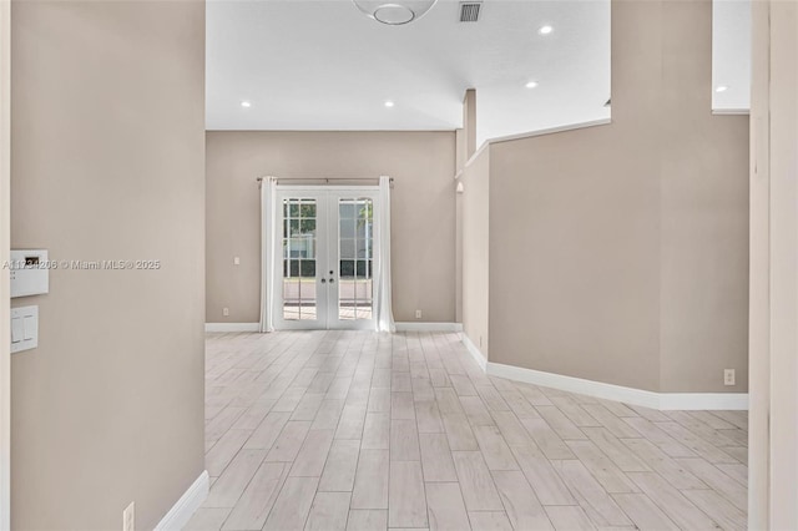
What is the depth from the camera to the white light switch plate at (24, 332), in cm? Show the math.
Edges: (24, 306), (24, 351)
Actual size across the line of sight ≈ 11.2 cm
Size in pixels = 351 - 306 = 45 px
Focal length ≈ 450 px
Depth = focal length · actual size / size in pixels = 450 · 11.2 / 45 = 112.0 cm
